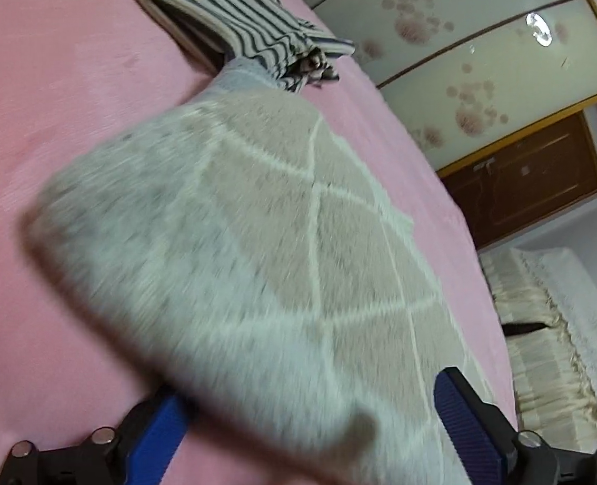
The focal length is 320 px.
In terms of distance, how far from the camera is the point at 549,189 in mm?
2353

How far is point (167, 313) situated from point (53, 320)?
3.4cm

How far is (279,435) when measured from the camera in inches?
3.68

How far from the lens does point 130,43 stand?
14.1 cm

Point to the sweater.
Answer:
(262, 264)

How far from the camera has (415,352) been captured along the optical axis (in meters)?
0.165

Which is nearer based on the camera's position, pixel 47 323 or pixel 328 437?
pixel 47 323

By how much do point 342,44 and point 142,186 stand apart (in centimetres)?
34.4

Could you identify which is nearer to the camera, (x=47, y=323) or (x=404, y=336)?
(x=47, y=323)

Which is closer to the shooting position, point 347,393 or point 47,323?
point 47,323

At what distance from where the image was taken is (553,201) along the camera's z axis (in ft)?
7.834

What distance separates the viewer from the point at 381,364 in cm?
13.7

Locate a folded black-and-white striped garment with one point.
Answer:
[220,6]

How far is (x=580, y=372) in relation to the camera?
0.923 metres

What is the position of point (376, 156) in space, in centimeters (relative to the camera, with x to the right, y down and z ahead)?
(11.4, -13.1, 46.6)

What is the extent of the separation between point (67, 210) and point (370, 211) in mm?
170

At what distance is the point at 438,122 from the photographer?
1896 millimetres

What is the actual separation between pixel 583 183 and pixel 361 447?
11.371ft

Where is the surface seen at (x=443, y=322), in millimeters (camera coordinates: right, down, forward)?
(111, 59, 225)
